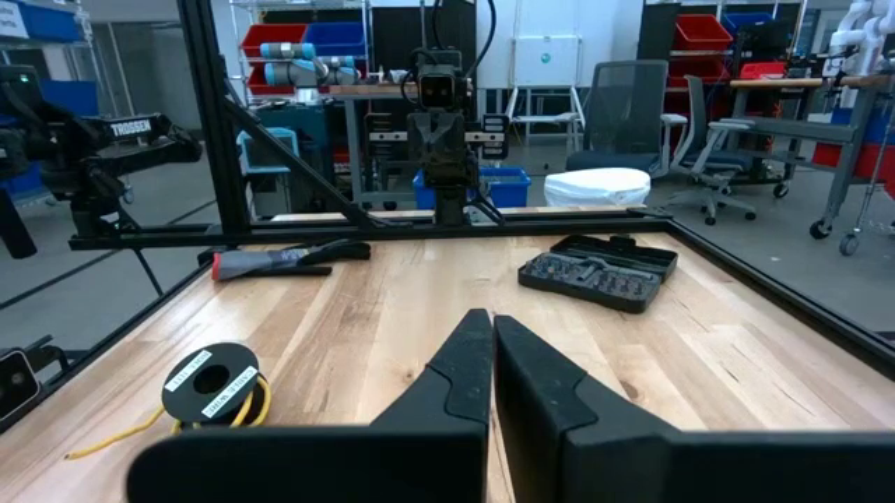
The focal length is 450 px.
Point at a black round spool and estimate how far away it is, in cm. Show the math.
Location: (200, 383)
Endpoints: (163, 385), (257, 382)
Apparent size = √((257 - 163)² + (385 - 382)²) = 94 px
Real size ≈ 6.8 cm
Distance = focal length × real size / apparent size = 450 × 6.8 / 94 = 32.6 cm
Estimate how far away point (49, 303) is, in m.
2.28
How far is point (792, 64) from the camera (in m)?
3.49
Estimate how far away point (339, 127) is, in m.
2.62
